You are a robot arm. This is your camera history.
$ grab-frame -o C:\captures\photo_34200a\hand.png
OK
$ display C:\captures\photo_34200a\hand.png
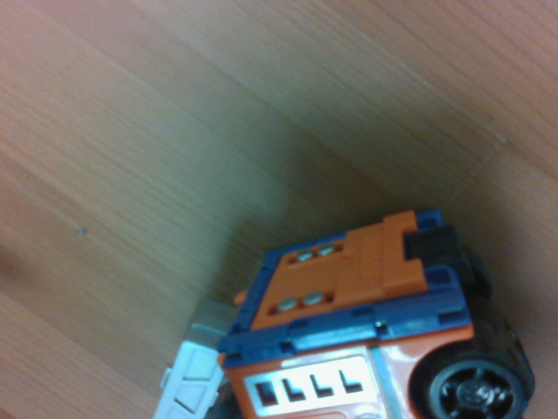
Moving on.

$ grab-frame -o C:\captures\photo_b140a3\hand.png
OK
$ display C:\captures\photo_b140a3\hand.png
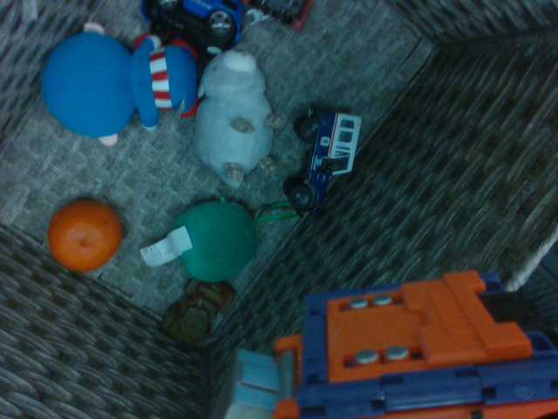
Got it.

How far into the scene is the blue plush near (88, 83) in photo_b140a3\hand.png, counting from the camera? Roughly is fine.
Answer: 39 centimeters from the camera.
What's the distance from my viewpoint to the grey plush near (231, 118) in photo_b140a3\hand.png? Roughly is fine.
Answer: Maybe 42 centimeters.
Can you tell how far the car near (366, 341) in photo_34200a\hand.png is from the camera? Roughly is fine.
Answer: It's about 9 centimeters away.
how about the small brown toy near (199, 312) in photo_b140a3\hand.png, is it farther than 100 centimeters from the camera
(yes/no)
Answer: no
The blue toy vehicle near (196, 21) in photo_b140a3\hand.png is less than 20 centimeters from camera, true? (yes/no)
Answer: no
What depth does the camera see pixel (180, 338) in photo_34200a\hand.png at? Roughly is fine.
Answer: Depth: 15 centimeters.
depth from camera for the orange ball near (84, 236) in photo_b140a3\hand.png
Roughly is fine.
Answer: Maybe 45 centimeters.
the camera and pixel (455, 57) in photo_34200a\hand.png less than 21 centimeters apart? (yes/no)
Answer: yes
